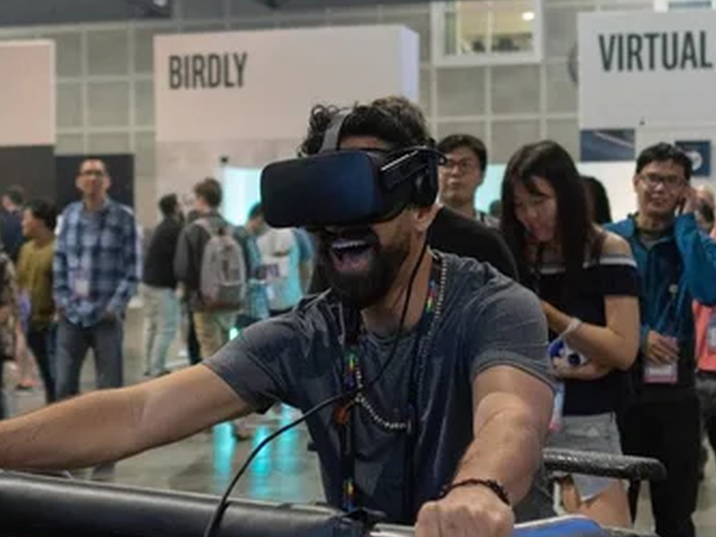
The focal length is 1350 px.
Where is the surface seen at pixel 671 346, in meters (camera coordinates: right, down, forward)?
(0.94, 0.23, 4.00)

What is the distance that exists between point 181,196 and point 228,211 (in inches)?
17.5

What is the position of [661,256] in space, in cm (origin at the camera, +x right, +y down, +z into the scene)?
(94, -4, 417)

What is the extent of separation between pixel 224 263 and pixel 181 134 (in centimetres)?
287

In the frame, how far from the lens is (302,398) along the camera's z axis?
2.04 m

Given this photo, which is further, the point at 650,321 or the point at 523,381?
the point at 650,321

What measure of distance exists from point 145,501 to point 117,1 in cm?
1658

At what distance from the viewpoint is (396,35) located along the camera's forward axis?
10655mm

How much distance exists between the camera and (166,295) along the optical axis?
1067 centimetres

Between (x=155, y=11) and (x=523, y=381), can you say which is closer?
(x=523, y=381)

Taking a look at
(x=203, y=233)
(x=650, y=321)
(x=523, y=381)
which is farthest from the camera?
(x=203, y=233)

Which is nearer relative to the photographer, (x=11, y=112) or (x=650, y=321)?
(x=650, y=321)

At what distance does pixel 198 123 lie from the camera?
37.4 ft

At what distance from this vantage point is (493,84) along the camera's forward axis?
21396mm

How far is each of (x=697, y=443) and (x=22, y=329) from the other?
20.4ft

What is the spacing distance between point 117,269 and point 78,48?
657 inches

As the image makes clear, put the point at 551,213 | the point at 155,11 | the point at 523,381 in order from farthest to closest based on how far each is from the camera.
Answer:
the point at 155,11 > the point at 551,213 > the point at 523,381

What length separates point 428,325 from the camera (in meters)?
1.95

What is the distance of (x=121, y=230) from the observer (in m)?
7.69

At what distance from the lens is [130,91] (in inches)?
913

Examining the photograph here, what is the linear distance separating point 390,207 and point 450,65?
20.1m

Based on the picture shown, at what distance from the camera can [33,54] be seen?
11.3 metres

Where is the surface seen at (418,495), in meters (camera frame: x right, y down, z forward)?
(0.09, 0.32, 1.91)
